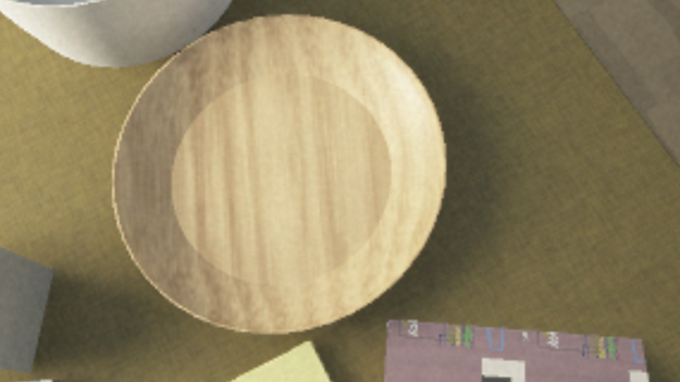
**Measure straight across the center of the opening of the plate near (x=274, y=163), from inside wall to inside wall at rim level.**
0.202 m.

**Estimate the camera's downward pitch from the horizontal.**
71 degrees.

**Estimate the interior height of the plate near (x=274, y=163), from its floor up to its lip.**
0.020 m.

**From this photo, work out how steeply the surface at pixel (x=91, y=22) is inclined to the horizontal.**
87 degrees.

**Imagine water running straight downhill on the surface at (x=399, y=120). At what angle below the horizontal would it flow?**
29 degrees.

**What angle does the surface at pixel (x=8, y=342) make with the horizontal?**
90 degrees.

